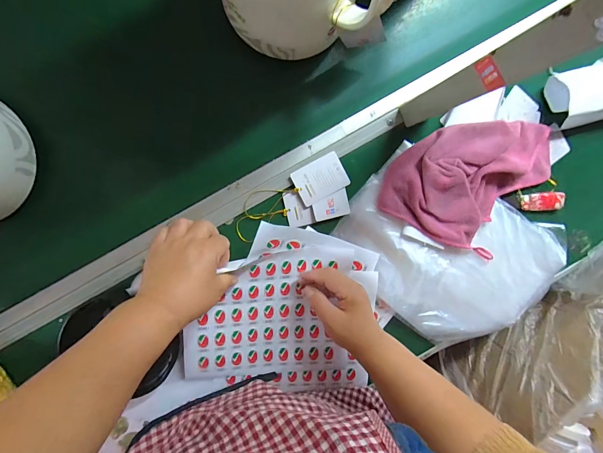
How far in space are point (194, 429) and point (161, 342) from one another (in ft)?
0.357

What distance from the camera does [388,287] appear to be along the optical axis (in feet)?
1.448

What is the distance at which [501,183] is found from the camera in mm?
437

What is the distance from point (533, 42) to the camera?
20.8cm

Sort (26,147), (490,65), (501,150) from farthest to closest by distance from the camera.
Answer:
(501,150), (26,147), (490,65)

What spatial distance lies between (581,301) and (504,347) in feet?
0.441

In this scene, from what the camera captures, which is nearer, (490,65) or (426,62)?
(490,65)

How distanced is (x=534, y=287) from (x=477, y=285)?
91mm

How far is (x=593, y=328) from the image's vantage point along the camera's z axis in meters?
0.442

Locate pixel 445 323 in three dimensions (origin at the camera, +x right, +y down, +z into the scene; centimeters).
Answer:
(21.7, 14.6, 46.1)

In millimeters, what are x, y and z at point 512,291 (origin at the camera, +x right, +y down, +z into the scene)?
(321, 99, 464)

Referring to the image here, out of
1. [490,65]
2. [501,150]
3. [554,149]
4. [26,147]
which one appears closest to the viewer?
[490,65]

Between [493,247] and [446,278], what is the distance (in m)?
0.086

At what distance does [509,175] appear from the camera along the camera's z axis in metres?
0.432

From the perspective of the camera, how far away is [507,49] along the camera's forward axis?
0.228 meters

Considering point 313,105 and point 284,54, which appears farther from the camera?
point 313,105

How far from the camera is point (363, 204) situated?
16.59 inches

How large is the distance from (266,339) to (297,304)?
2.60 inches

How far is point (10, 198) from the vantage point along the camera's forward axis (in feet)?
1.168

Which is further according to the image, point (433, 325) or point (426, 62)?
point (433, 325)

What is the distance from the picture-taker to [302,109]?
0.411 m

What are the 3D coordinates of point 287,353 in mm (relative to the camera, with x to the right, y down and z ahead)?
(-20, 184, 444)

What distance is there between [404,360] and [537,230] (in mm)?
286
